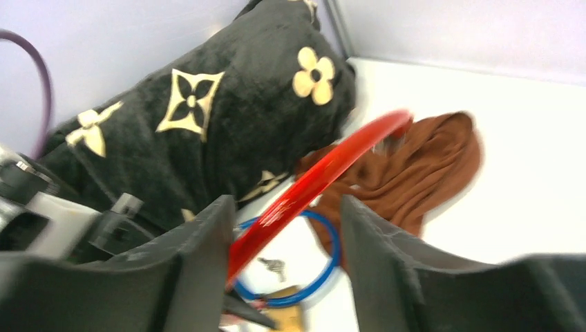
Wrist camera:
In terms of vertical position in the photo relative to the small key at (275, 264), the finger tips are further up.
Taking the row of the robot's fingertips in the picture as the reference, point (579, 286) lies below it.
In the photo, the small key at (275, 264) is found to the left of the gripper.
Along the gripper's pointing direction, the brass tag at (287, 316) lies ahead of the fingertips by 17 mm.
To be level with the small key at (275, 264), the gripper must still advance 103 mm.
